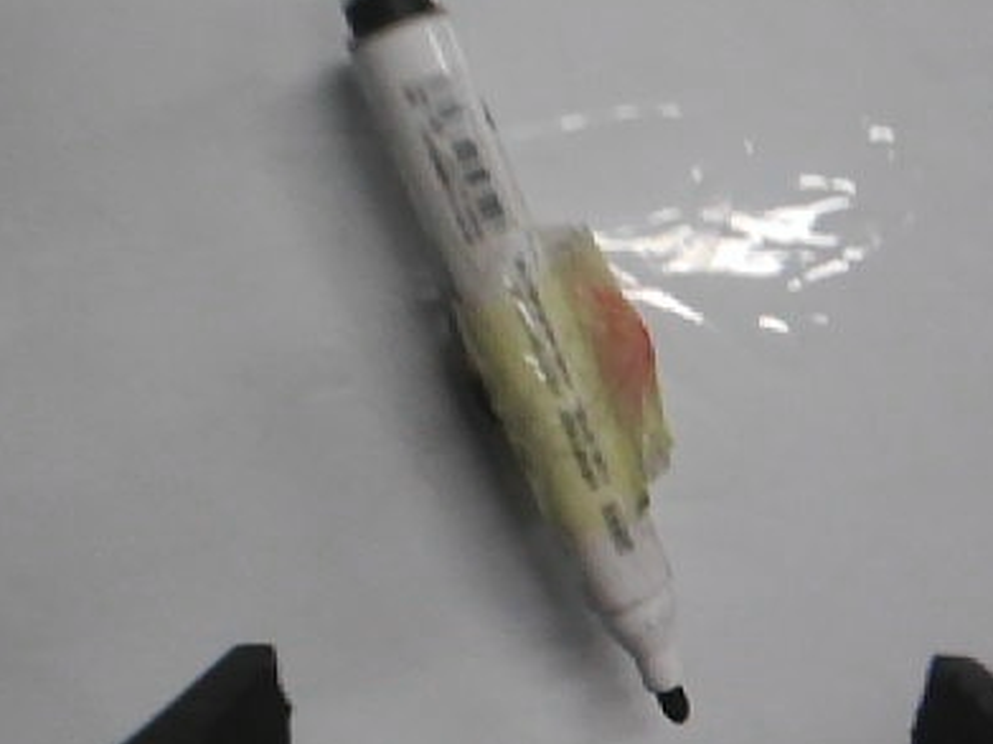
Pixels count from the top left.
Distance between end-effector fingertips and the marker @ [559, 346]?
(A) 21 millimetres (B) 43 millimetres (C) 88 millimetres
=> (C)
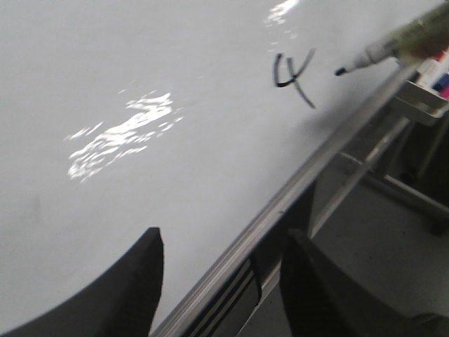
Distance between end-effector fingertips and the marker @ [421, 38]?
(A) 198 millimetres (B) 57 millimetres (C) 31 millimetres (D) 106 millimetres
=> (A)
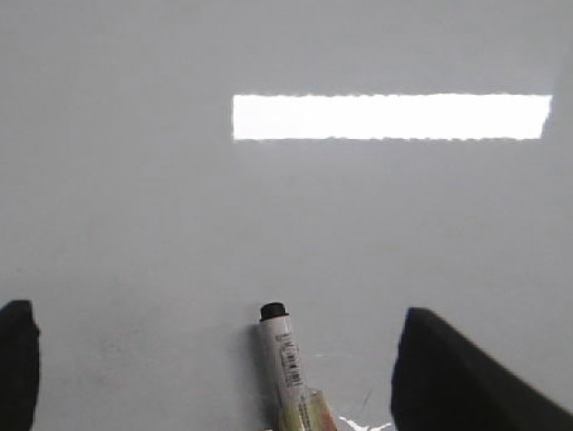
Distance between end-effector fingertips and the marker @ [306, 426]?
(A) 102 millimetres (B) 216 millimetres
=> (B)
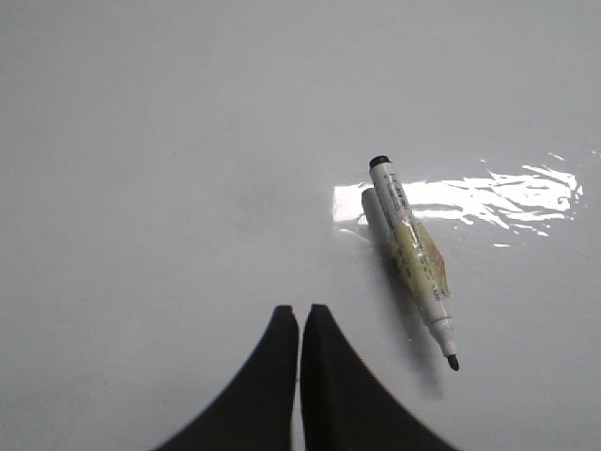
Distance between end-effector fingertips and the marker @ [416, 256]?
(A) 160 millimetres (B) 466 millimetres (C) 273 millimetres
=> (A)
